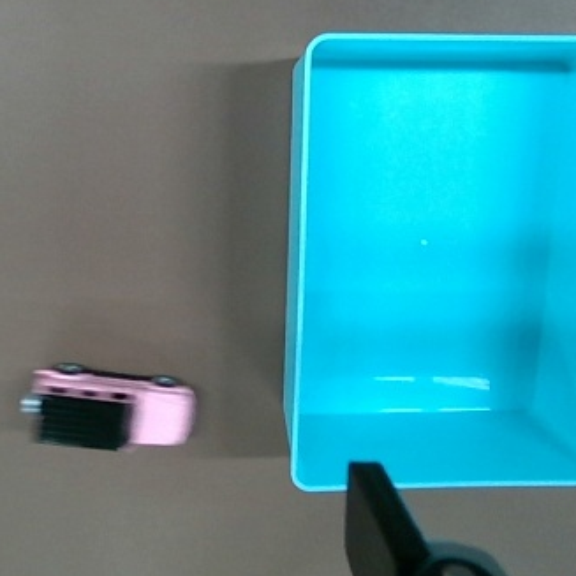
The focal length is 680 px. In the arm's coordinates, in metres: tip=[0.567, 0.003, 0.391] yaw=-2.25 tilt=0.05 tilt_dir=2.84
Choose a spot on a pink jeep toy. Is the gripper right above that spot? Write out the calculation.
Pink jeep toy: pixel (90, 409)
Going straight down, the gripper lands at: (169, 222)
Offset right in the image ~ -0.067 m
Offset up in the image ~ -0.151 m
Image right, in the arm's axes = (cos(yaw), sin(yaw)) = (cos(-2.25), sin(-2.25)) = (-0.628, -0.778)
Image up, in the arm's axes = (-sin(yaw), cos(yaw)) = (0.778, -0.628)
Move = offset right * image right + offset up * image up = -0.067 * (-0.628, -0.778) + (-0.151) * (0.778, -0.628) = (-0.075, 0.147) m
Target = tip + move = (0.567, 0.003) + (-0.075, 0.147) = (0.492, 0.150) m
Length of the move = sqrt((-0.075)**2 + 0.147**2) = 0.165 m
Lined up (within 0.02 m)? 0.165 >= 0.02, so no
